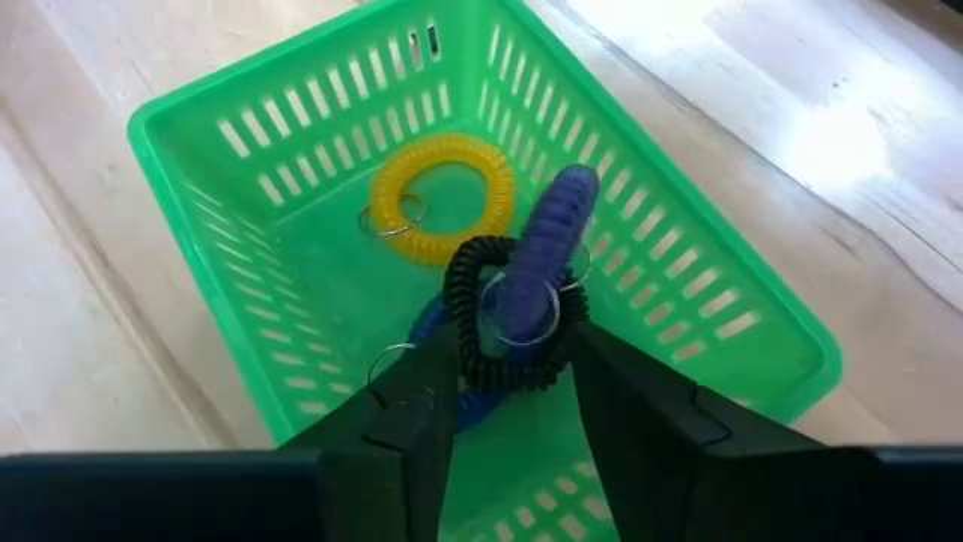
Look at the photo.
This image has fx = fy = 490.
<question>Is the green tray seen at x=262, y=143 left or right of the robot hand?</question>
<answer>left</answer>
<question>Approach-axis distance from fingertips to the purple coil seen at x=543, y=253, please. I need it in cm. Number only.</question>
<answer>1.9</answer>
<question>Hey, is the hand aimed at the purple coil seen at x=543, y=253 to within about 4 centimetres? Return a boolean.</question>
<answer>true</answer>
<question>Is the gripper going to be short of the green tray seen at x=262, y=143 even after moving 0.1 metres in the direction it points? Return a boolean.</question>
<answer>false</answer>
